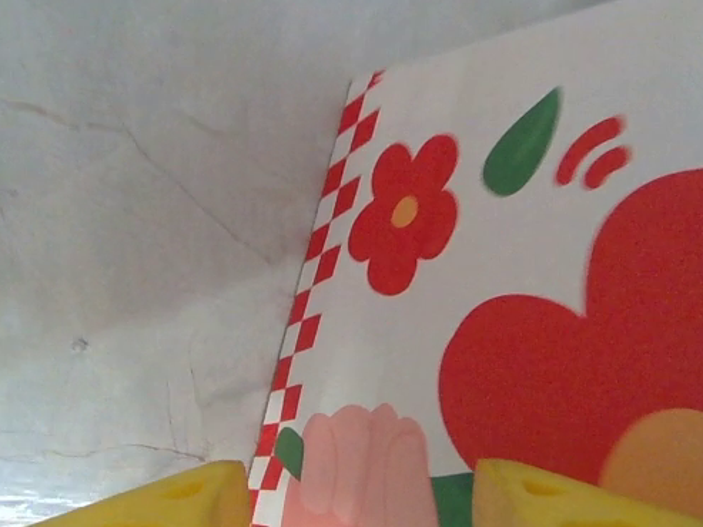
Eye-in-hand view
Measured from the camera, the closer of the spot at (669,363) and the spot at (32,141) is the spot at (669,363).
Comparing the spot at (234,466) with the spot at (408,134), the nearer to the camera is the spot at (234,466).
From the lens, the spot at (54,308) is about 15.0 centimeters away.
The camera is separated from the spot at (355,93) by 19.5 centimeters.
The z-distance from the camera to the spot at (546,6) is 25.9 centimeters.
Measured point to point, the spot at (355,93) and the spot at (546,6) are 12.4 centimeters apart.
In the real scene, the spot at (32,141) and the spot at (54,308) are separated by 4.4 centimeters, point to point.
